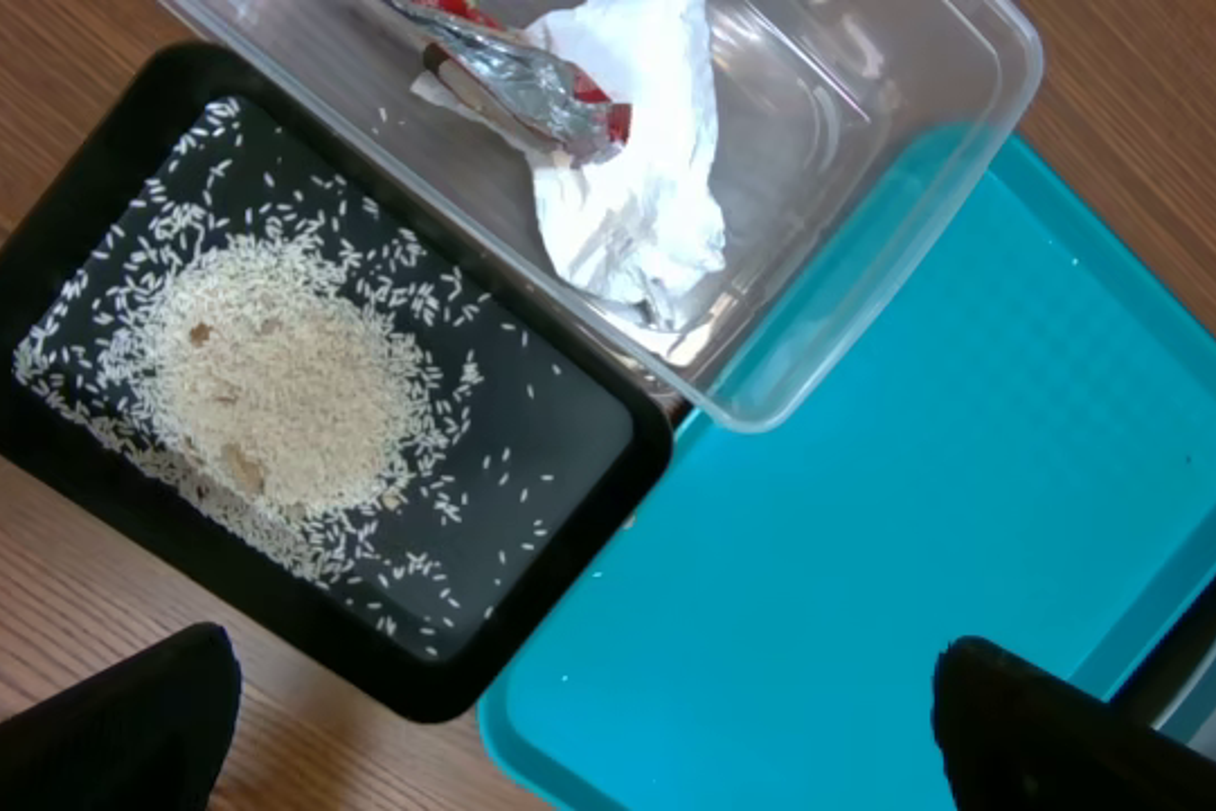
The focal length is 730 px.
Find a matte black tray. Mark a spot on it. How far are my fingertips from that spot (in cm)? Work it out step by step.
Where the fingertips would meet: pixel (583, 667), depth ≈ 9.5 cm
Matte black tray: pixel (431, 688), depth ≈ 37.0 cm
Ahead = object depth - fingertip depth = 37.0 - 9.5 = 27.5 cm
Right of the fingertips ≈ -8.0 cm
Down from the fingertips ≈ 10.8 cm
Straight-line distance = √(ahead² + right² + down²) = √(27.5² + (-8.0)² + 10.8²) = 30.6 cm
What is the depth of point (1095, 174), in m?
0.39
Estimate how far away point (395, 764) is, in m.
0.38
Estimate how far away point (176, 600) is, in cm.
35.4
